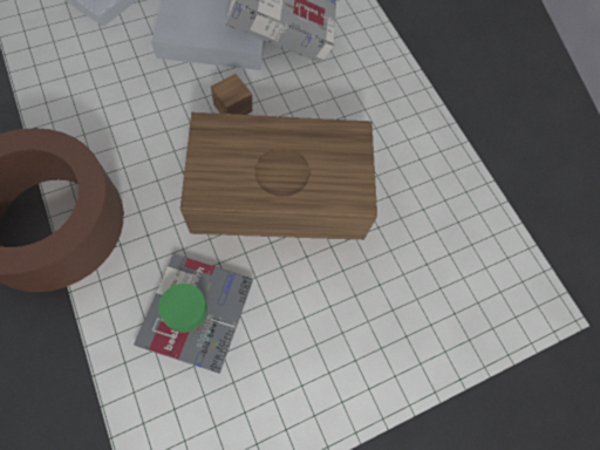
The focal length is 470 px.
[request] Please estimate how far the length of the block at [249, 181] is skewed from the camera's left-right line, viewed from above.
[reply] 1 degree.
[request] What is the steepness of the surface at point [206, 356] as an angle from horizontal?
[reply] 0 degrees.
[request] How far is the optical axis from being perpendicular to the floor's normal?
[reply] 67 degrees.
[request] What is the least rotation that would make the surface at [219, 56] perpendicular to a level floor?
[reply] 0 degrees.
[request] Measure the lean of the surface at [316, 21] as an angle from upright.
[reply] 69 degrees.
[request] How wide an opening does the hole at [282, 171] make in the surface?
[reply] 4.1 cm.
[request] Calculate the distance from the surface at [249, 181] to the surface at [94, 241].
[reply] 11.8 cm.
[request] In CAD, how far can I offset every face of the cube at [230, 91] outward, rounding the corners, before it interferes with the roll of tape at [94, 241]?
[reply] 11.1 cm.
